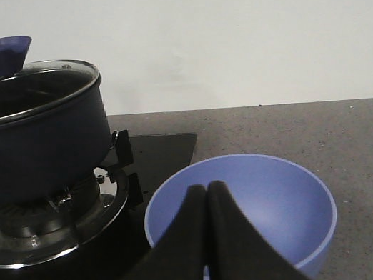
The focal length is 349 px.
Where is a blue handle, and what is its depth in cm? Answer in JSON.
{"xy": [4, 52], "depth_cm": 34.9}
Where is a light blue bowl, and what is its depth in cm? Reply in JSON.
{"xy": [262, 200], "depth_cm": 34.8}
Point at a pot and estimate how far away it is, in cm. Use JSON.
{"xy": [37, 139], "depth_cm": 29.7}
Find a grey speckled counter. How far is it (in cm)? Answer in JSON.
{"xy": [348, 136], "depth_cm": 50.4}
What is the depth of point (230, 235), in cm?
8.1
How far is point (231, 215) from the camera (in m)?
0.090
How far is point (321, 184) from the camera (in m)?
0.292
